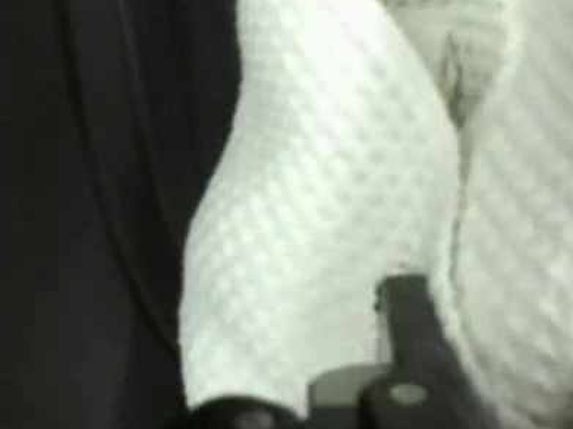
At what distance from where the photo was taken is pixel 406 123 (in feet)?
0.52

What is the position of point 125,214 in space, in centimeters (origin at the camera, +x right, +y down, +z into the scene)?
(-3.5, 0.0, 23.5)

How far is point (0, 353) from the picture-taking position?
0.24 meters

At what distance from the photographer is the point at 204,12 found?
0.22 meters

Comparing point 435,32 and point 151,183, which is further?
point 151,183

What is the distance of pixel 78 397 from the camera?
0.840ft

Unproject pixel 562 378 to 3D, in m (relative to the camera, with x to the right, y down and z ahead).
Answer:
(0.037, 0.022, 0.143)

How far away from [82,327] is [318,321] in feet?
0.29

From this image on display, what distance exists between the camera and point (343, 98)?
15.9 cm

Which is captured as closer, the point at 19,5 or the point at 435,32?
the point at 435,32

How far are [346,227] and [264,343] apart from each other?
26mm

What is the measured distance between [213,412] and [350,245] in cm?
5.2

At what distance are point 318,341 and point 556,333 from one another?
0.145ft

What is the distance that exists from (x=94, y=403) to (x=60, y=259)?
0.04 meters

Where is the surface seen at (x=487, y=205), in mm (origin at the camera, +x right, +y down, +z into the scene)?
(29, -1, 153)

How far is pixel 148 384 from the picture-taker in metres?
0.26

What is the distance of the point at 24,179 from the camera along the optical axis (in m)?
0.22

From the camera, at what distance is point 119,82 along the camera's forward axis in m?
0.22

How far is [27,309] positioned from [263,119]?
0.09m

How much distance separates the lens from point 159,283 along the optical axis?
24.6 centimetres
